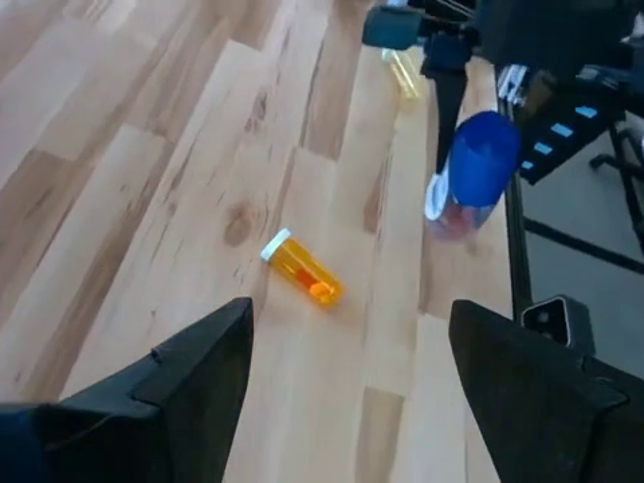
Of the surface at (8, 163) and the surface at (561, 446), the camera is farther from the surface at (8, 163).
The camera sees the surface at (325, 413) at a depth of 291 mm.
Along the camera's viewing axis, the surface at (557, 234) is 1832 mm out.
